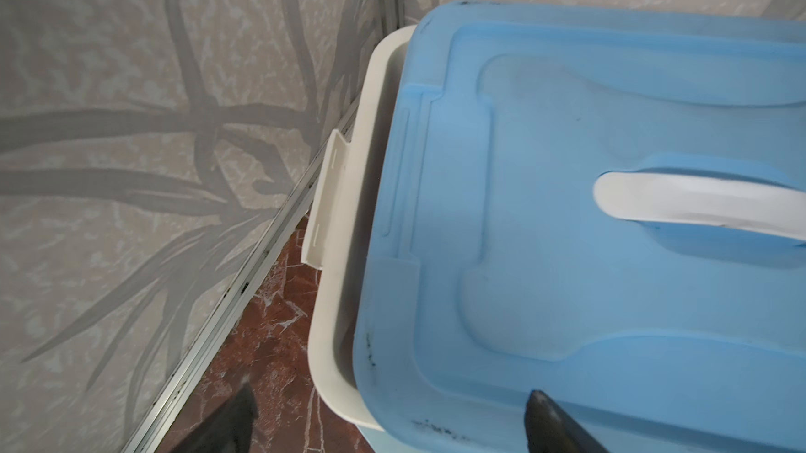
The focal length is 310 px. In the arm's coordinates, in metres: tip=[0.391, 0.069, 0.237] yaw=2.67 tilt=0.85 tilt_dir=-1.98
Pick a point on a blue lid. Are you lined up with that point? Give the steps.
Blue lid: pixel (665, 325)
Where the gripper would land, going straight down: (392, 398)
Gap right in the picture ≈ 0.122 m
Gap up in the picture ≈ 0.027 m
Picture right, in the arm's axes = (cos(yaw), sin(yaw)) = (cos(2.67), sin(2.67)) = (-0.891, 0.454)
Picture up, in the arm's axes = (-sin(yaw), cos(yaw)) = (-0.454, -0.891)
Move = gap right * picture right + gap up * picture up = 0.122 * (-0.891, 0.454) + 0.027 * (-0.454, -0.891) = (-0.121, 0.031) m
Goal = tip + move = (0.391, 0.069) + (-0.121, 0.031) = (0.270, 0.100) m
Distance to move = sqrt((-0.121)^2 + 0.031^2) = 0.125 m
Lined up (within 0.02 m)? 0.125 >= 0.02, so no
